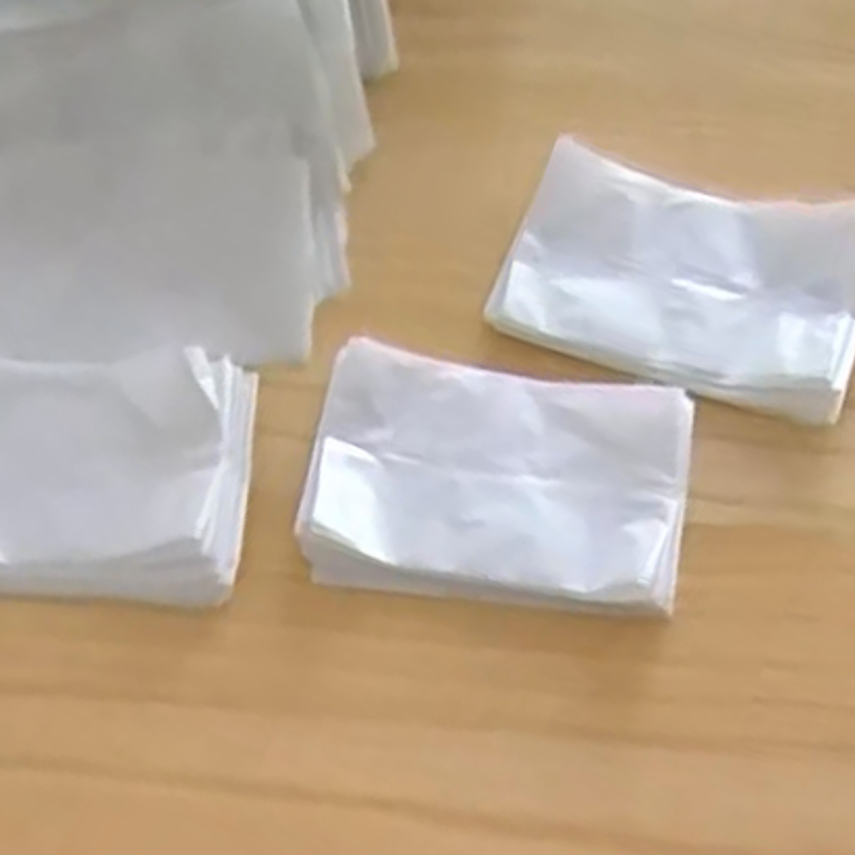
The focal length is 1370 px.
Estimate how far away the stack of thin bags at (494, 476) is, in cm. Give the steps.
Edge pixels: (311, 450), (687, 503)
Physical span ≈ 13.4 cm
Span in the image = √((687 − 311)² + (503 − 450)²) = 380 px
Distance from the camera = focal length × physical span ÷ span in the image = 1370 × 13.4 ÷ 380 = 48.3 cm
